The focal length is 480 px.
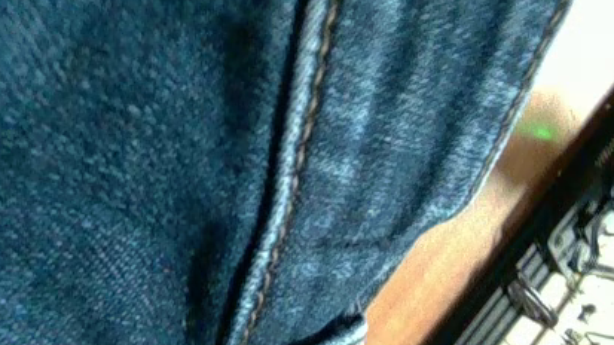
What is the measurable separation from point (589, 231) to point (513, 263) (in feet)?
0.247

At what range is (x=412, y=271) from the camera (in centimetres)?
35.7

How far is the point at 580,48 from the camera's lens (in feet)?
1.258

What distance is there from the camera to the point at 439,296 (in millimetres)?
383

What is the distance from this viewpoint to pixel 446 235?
36.6 centimetres

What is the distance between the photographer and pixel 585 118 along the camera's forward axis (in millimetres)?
417

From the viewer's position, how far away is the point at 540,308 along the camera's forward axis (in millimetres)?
414

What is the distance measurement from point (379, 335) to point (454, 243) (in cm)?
9.1

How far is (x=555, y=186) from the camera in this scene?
16.53 inches

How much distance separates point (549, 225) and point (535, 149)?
6.5cm

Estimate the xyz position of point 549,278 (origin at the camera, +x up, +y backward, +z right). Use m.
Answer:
(-0.095, -0.426, 0.215)

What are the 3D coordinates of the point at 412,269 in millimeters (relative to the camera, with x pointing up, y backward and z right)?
(-73, -357, 78)

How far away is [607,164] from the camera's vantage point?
406 millimetres

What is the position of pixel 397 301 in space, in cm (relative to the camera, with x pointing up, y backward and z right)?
(-9.7, -35.7, 6.8)

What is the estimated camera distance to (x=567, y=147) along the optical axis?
0.416 meters
